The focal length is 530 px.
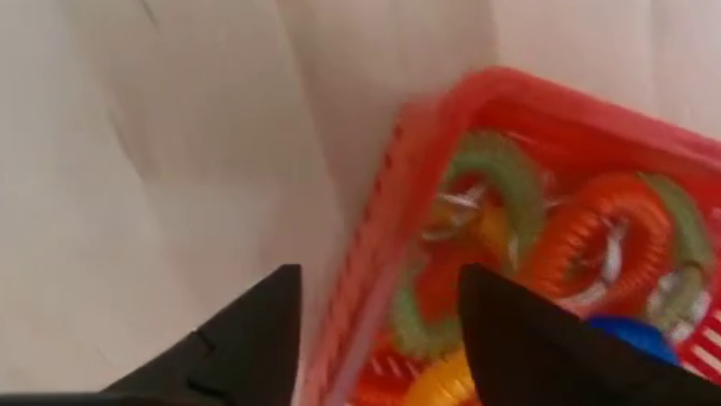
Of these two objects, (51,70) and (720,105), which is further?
(720,105)

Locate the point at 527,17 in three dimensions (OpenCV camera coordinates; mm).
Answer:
(42, -47, 134)

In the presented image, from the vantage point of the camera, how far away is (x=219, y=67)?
0.412 ft

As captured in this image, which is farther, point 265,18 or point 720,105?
point 720,105

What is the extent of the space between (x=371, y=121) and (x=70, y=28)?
74 millimetres

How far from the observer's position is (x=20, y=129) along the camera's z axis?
123 mm

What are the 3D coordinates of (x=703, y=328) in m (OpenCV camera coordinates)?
(0.108, 0.039, 0.169)

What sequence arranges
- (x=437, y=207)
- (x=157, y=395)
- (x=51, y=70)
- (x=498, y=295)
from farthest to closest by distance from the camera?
(x=437, y=207) > (x=51, y=70) > (x=498, y=295) > (x=157, y=395)

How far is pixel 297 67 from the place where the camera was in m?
0.129

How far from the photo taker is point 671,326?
0.499ft

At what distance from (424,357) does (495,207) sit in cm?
4.6

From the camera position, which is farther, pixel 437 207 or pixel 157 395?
pixel 437 207

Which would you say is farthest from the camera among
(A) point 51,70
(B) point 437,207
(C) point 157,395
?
(B) point 437,207

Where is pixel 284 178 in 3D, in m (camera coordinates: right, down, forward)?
(-0.020, -0.007, 0.139)

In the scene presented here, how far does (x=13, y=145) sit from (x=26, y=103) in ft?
0.038

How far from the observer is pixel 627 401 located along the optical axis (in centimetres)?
5.8

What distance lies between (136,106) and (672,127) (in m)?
0.146

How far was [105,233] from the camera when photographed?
0.137m

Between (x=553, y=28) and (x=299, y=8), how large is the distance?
0.066 meters

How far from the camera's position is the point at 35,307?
0.141m

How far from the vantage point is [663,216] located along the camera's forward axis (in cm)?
14.0

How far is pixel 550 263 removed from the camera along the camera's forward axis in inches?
5.33

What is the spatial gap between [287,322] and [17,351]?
10.7 centimetres
